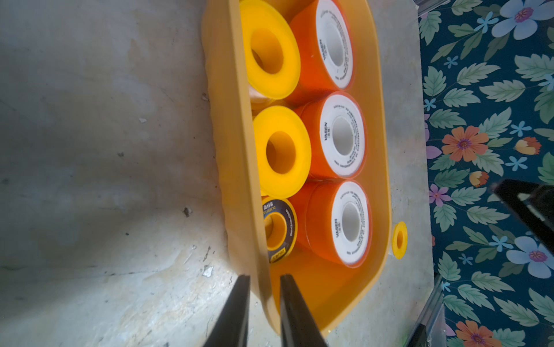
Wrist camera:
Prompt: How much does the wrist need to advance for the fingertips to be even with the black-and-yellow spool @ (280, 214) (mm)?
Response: Approximately 52 mm

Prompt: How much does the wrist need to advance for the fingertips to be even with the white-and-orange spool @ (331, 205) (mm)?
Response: Approximately 57 mm

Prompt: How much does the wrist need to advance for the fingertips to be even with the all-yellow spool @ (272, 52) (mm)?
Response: Approximately 90 mm

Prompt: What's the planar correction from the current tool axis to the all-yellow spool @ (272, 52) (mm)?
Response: Right by 2 mm; up by 98 mm

